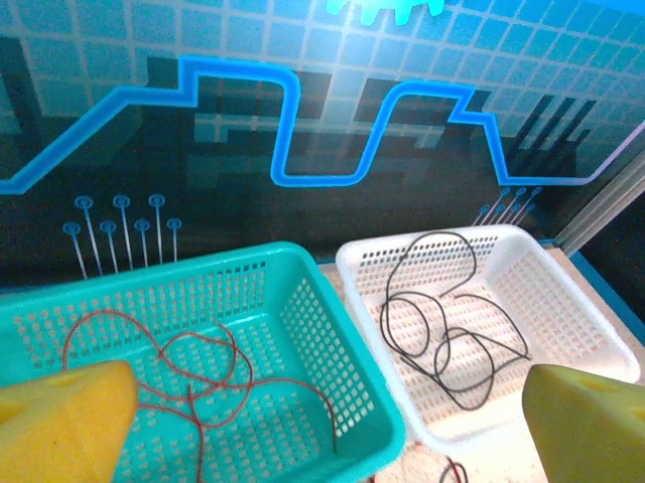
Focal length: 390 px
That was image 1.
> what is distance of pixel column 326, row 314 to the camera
43.8 cm
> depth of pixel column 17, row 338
36.6 cm
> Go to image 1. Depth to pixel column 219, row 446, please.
40.4 cm
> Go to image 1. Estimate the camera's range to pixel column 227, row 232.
52.2 cm
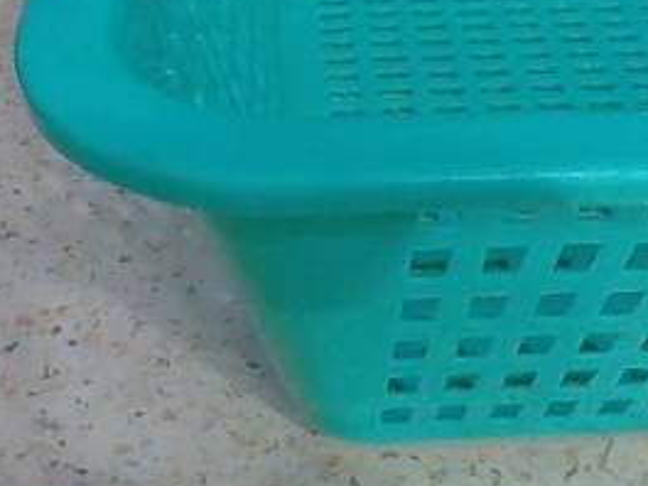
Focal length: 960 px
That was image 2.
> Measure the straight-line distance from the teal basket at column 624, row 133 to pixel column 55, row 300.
15.9 cm
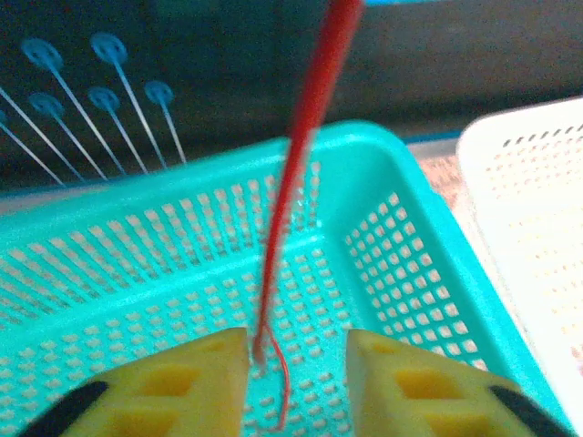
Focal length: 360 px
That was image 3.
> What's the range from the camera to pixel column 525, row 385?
17.2 cm
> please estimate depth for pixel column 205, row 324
26.8 cm
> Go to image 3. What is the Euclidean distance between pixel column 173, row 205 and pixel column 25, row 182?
18.7 cm
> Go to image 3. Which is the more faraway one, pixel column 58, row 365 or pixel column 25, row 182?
pixel column 25, row 182
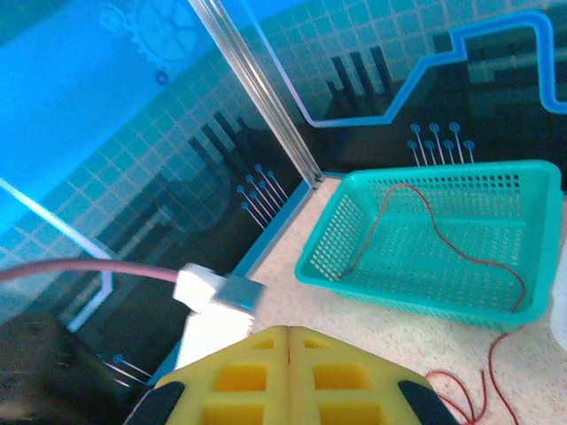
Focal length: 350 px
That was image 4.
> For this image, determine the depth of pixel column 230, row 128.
79.7 cm
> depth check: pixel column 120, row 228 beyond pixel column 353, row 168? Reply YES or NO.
NO
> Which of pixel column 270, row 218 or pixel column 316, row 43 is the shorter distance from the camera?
pixel column 316, row 43
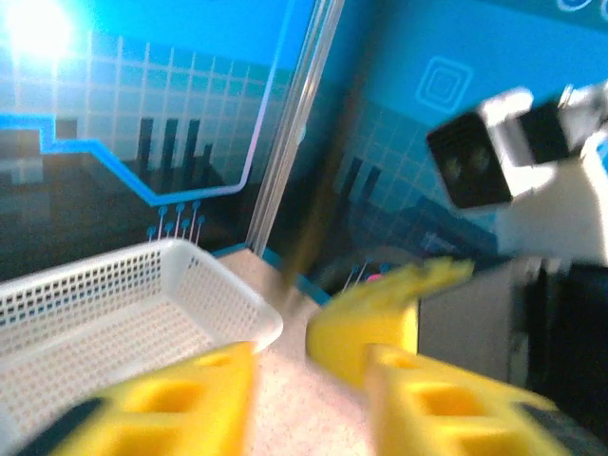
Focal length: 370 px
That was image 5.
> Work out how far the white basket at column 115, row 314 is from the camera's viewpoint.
57.3 cm
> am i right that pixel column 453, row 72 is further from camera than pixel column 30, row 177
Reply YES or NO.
YES
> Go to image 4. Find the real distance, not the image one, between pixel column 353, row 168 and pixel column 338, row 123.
13.9 cm
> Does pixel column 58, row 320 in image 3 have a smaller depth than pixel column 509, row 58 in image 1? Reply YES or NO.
YES
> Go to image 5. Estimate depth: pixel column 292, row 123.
76.0 cm
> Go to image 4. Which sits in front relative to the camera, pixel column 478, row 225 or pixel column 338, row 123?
pixel column 478, row 225
